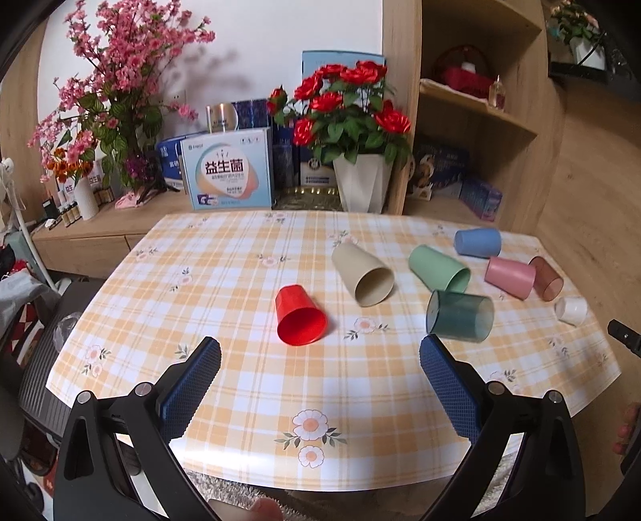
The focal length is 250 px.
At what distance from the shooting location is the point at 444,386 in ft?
0.274

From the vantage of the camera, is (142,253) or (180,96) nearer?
(142,253)

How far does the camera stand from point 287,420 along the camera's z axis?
238mm

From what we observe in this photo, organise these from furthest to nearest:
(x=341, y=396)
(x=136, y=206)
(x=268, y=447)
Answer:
(x=136, y=206)
(x=341, y=396)
(x=268, y=447)

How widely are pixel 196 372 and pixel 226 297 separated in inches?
12.62

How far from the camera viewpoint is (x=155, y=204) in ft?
2.590

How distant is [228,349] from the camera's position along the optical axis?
1.015ft

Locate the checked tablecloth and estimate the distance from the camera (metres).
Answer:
[248, 360], 0.299 metres

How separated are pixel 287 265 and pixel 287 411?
0.890 ft

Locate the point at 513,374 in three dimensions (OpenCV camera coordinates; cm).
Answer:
(29.5, 16.4, 26.1)

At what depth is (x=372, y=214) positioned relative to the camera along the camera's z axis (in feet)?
2.104

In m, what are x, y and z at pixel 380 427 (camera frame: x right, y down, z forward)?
(0.069, 0.182, 0.229)

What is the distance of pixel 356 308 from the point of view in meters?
0.378

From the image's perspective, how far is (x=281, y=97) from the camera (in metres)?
0.526

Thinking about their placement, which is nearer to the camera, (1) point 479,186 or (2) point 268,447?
(2) point 268,447

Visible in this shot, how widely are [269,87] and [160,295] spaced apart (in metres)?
0.802

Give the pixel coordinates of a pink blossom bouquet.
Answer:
(116, 79)

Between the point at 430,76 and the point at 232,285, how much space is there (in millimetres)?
905

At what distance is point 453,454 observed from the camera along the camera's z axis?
18.9 centimetres
